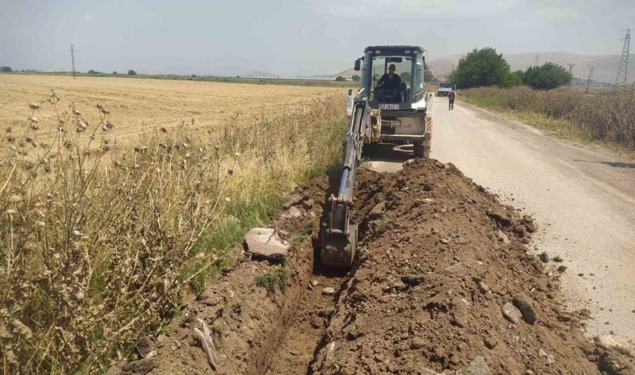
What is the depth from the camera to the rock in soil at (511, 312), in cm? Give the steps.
Opposite edges: (502, 305), (520, 320)
Real span across the line of sight ≈ 20.1 cm
Span in the image = √((520 − 502)² + (320 − 305)²) = 23 px
Focal length ≈ 460 px
Distance = focal length × real span / span in the image = 460 × 20.1 / 23 = 402.0 cm
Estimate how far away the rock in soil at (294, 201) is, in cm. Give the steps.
Opposite edges: (282, 205), (304, 195)
Real span across the line of sight ≈ 34.9 cm
Span in the image = √((304 − 282)² + (205 − 195)²) = 24 px
Distance = focal length × real span / span in the image = 460 × 34.9 / 24 = 668.9 cm
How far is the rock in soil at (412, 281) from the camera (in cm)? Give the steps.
Opposite edges: (400, 279), (424, 280)
Real span across the line of sight ≈ 23.6 cm
Span in the image = √((424 − 400)² + (280 − 279)²) = 24 px
Distance = focal length × real span / span in the image = 460 × 23.6 / 24 = 452.3 cm
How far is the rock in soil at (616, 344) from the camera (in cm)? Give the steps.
Opposite edges: (594, 338), (633, 349)
Real span across the line of sight ≈ 34.2 cm
Span in the image = √((633 − 594)² + (349 − 338)²) = 41 px
Distance = focal length × real span / span in the image = 460 × 34.2 / 41 = 383.7 cm
